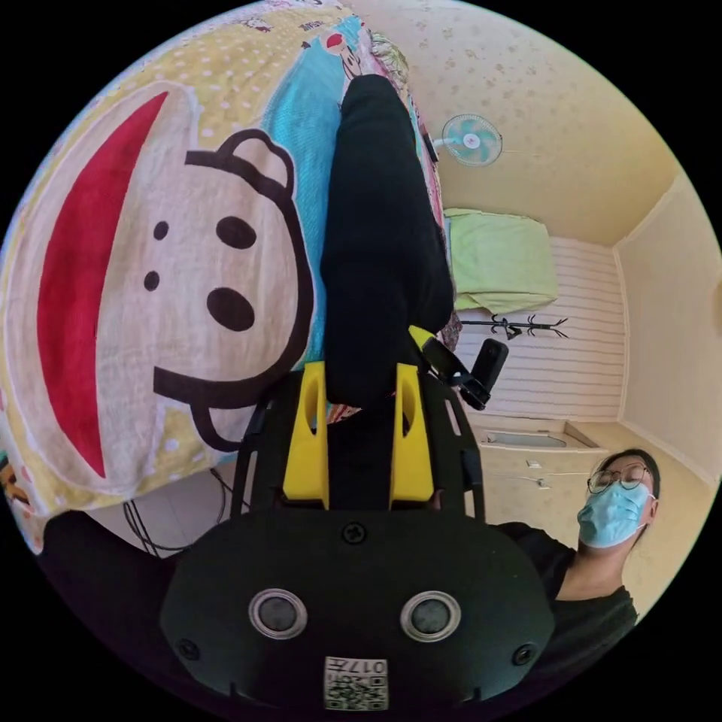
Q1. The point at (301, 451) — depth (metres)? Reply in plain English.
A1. From where the picture was taken, the point at (301, 451) is about 0.073 m away.

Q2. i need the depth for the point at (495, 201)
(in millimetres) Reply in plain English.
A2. The point at (495, 201) lies at roughly 1370 mm from the camera.

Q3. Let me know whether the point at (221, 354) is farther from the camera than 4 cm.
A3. Yes

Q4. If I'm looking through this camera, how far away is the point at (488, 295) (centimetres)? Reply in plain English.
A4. The point at (488, 295) lies at roughly 171.5 cm from the camera.

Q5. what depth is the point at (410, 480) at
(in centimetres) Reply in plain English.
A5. From where the picture was taken, the point at (410, 480) is about 6.5 cm away.

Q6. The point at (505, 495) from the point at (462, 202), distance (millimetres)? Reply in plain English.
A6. Measured in 3D, the distance from the point at (505, 495) to the point at (462, 202) is 2328 mm.

